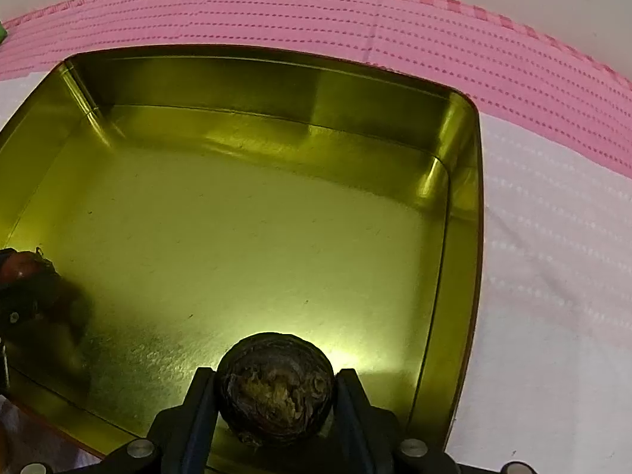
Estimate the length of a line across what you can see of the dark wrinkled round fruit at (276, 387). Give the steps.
Physical size ~ 3.6 cm
Endpoints: (276, 333), (276, 446)
Size in the image = 446 - 333 = 113 px
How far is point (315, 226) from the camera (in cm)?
16.9
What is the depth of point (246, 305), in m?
0.158
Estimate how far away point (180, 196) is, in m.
0.181
